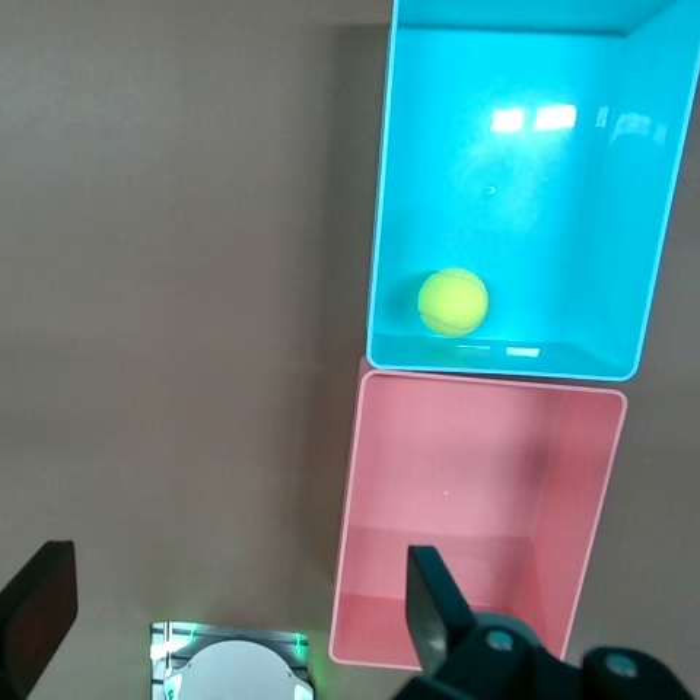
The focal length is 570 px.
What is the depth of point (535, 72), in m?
0.532
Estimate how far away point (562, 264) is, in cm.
57.5
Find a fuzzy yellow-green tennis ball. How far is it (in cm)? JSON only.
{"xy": [452, 295], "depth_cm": 52.8}
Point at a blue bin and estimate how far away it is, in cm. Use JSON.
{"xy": [537, 113], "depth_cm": 54.1}
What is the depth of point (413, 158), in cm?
55.7
